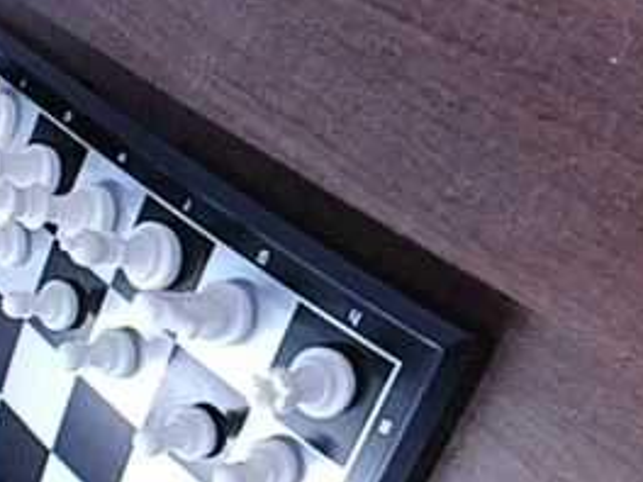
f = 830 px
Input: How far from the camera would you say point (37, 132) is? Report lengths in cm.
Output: 27.6cm
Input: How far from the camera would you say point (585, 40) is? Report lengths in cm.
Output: 19.4cm
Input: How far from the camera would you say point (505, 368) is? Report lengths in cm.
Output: 20.1cm
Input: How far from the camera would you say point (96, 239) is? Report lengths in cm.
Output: 21.8cm
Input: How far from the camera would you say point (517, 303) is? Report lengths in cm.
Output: 20.0cm
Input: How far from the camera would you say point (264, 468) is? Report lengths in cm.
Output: 20.8cm
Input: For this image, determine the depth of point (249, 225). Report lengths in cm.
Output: 22.4cm
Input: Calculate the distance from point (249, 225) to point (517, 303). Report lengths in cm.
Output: 7.4cm
